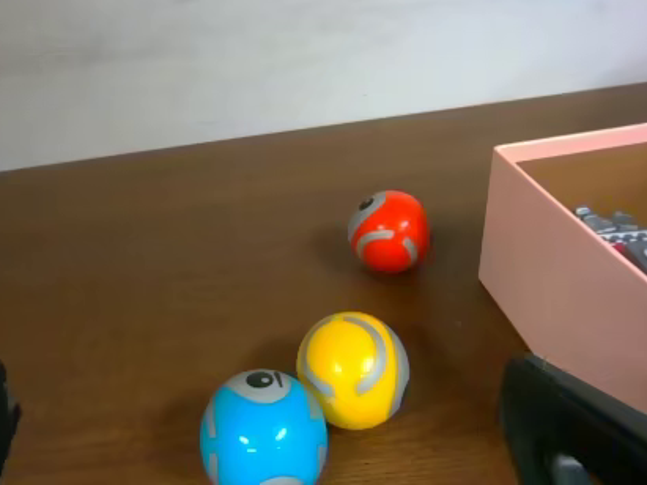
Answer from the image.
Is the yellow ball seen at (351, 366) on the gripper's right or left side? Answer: For the yellow ball seen at (351, 366), it's right.
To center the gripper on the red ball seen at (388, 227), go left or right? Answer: Looks like right.
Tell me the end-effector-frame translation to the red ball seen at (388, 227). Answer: In the gripper's frame, the offset from the fingertips to the red ball seen at (388, 227) is 3.4 inches to the right, 3.8 inches down and 9.3 inches forward.
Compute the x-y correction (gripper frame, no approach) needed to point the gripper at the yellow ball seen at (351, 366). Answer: It's 1.7 inches to the right and 4.2 inches down in the gripper's frame.
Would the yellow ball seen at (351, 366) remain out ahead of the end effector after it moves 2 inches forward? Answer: yes
